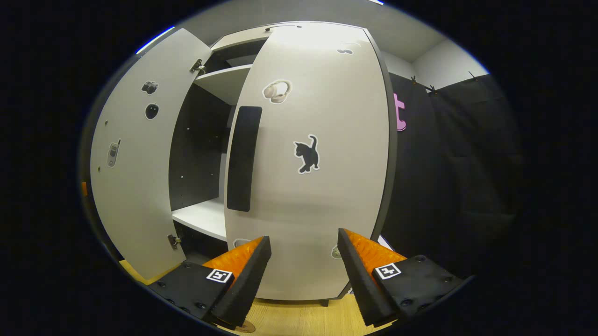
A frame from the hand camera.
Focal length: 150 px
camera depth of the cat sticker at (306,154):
18.9 centimetres
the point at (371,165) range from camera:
19.5 centimetres
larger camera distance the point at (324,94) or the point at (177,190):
the point at (177,190)
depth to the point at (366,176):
19.5 centimetres
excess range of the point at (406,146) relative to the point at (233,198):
55.9 centimetres
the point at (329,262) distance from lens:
20.2 centimetres
